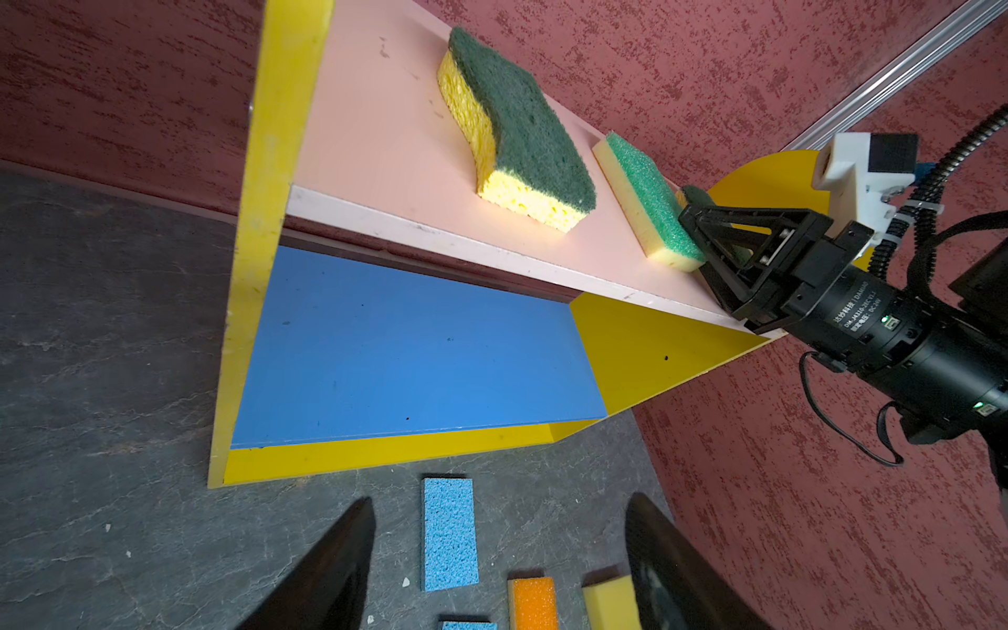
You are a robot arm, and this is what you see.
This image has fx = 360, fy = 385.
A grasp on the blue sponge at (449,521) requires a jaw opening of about 71 millimetres.
